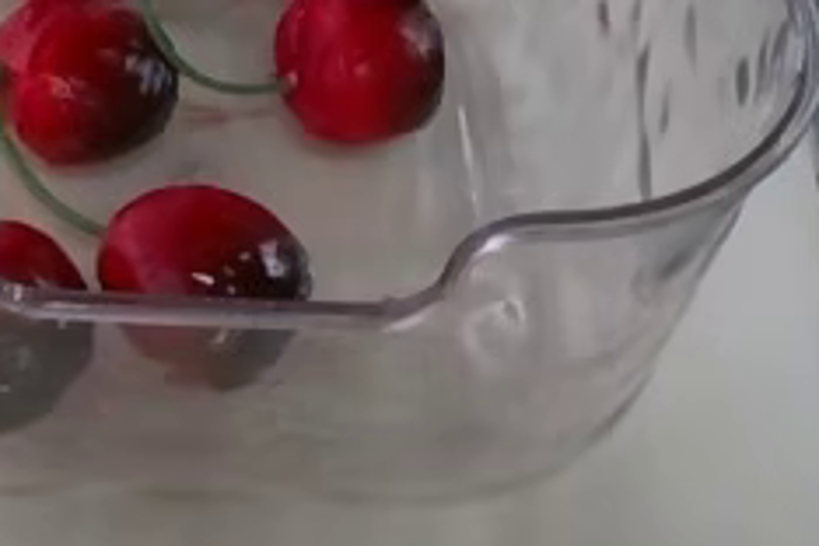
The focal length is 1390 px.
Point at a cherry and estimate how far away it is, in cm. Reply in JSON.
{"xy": [358, 40], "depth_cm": 23.5}
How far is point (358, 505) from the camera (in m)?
0.20
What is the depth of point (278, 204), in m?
0.24
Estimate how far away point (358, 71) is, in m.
0.23
